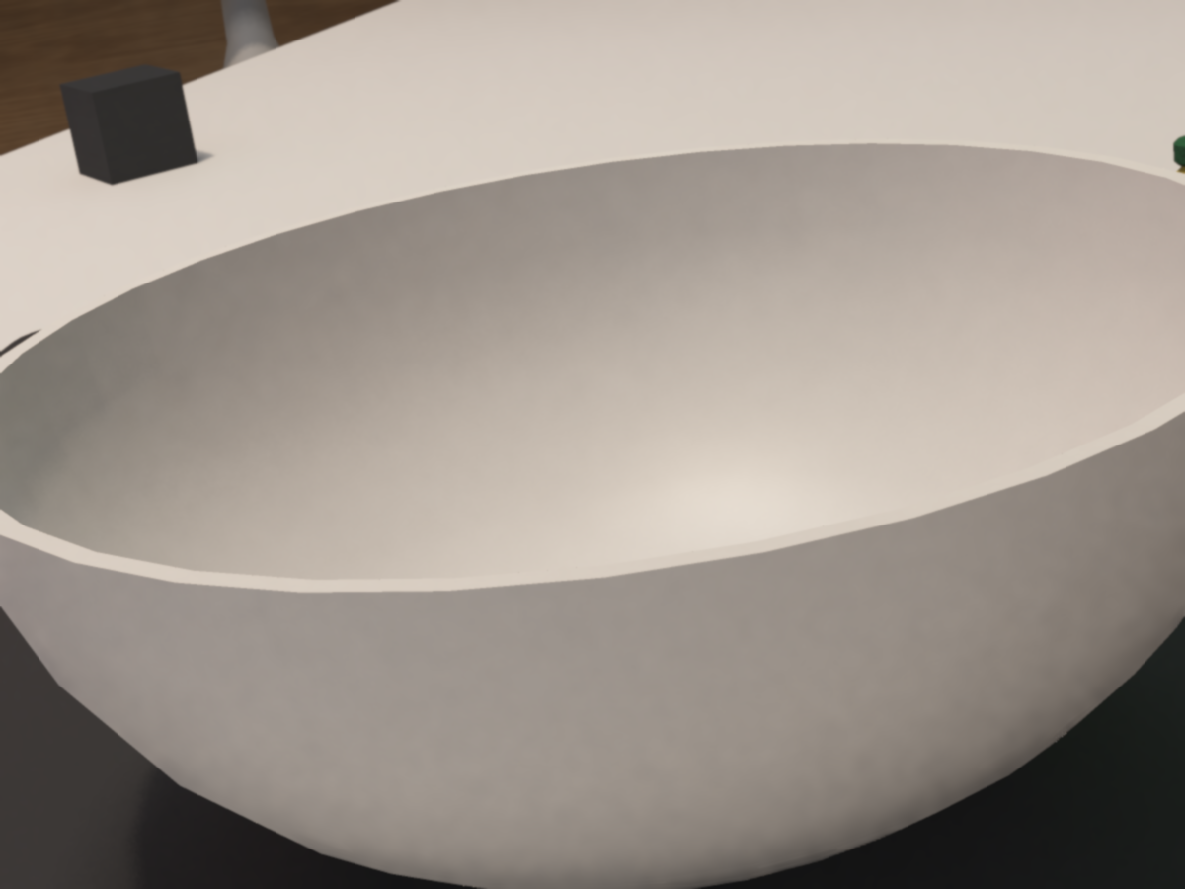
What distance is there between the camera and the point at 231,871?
12.11 inches

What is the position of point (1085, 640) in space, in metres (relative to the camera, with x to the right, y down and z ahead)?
(0.055, 0.022, 0.244)

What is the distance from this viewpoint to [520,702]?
226 mm

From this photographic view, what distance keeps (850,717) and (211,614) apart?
6.9 centimetres

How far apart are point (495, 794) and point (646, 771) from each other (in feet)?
0.055

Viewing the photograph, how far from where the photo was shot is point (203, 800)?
1.077 feet

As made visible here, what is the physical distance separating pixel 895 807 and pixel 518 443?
0.145 m

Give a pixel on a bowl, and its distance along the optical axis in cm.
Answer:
(607, 442), 38.4 cm

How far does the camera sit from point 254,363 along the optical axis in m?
0.368

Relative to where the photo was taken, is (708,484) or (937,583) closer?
(937,583)

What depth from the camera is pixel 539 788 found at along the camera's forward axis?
0.770ft

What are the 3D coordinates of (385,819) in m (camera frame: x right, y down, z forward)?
(-0.023, 0.042, 0.246)

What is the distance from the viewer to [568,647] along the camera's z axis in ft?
0.729

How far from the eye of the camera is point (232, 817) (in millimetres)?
322

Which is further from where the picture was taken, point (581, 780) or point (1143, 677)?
point (1143, 677)

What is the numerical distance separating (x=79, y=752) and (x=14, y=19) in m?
1.321

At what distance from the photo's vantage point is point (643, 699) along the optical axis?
225 millimetres

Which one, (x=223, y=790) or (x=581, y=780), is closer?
(x=581, y=780)
